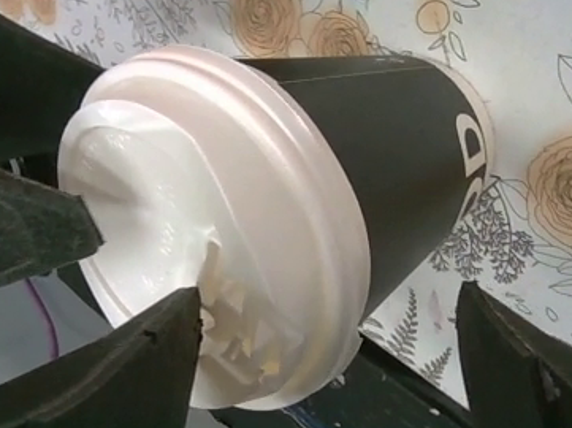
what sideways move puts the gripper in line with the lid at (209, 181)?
Left by 0.9 in.
